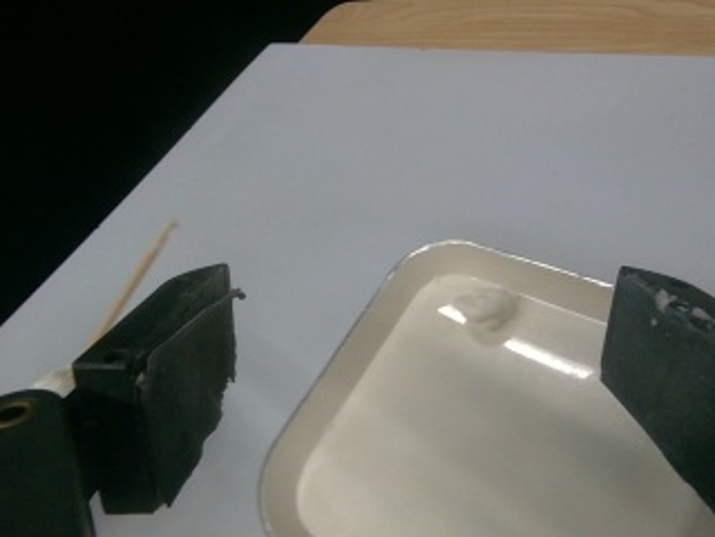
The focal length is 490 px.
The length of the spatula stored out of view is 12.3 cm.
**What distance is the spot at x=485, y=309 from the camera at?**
Somewhere near 0.221m.

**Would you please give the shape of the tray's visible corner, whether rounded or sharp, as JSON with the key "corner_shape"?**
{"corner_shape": "rounded"}

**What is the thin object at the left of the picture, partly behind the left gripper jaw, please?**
A thin wooden stick

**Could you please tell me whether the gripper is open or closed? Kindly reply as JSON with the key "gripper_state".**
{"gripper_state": "open"}

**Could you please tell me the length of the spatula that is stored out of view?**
The spatula is 12.3 cm long.

